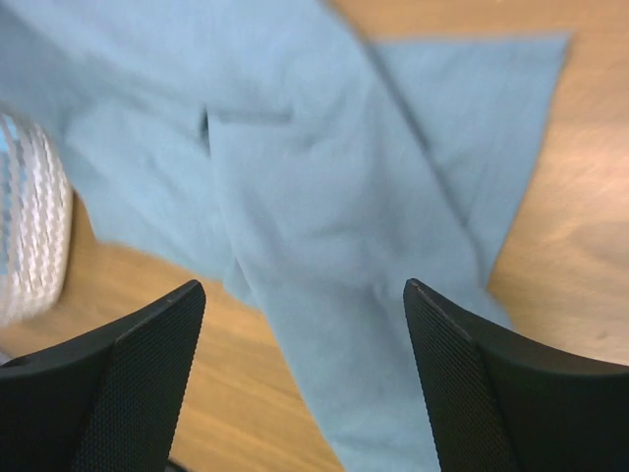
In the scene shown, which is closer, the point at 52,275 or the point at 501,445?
the point at 501,445

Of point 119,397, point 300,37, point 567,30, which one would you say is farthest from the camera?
point 300,37

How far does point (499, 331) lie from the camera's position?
93 millimetres

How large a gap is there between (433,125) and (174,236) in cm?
19.4

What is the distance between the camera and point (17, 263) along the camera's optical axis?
32.7 cm

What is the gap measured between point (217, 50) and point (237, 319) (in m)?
0.19

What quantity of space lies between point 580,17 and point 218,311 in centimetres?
28.7

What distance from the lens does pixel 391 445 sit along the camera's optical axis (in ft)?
0.76

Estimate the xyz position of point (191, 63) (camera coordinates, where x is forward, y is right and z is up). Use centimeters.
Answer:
(25.2, -8.3, 11.5)

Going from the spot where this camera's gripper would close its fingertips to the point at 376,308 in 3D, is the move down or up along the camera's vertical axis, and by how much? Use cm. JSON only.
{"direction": "down", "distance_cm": 2.1}

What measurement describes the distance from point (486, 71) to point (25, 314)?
0.43 m

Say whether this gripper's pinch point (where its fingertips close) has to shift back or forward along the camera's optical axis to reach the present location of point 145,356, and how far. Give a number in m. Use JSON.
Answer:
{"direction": "back", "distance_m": 0.047}

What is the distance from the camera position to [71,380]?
72 millimetres

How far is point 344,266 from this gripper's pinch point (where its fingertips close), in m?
0.07

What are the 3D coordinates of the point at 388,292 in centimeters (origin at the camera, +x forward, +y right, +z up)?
(21.9, 4.1, -3.1)

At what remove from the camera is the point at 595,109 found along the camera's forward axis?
0.599 feet

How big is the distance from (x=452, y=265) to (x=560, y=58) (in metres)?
0.11

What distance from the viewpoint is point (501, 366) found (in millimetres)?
73

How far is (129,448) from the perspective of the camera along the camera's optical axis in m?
0.09

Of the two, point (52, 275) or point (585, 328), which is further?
point (52, 275)

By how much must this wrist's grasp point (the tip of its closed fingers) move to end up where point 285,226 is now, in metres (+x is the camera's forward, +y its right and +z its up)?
(0.072, -0.012, 0.026)

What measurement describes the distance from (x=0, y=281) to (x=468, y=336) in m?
0.38

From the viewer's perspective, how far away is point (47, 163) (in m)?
0.34

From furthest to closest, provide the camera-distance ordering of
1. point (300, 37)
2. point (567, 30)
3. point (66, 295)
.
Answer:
point (66, 295) > point (300, 37) > point (567, 30)

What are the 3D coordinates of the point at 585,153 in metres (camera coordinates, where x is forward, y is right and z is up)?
(0.186, 0.131, 0.041)

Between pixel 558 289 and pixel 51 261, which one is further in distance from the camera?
pixel 51 261

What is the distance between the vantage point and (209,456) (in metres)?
0.32
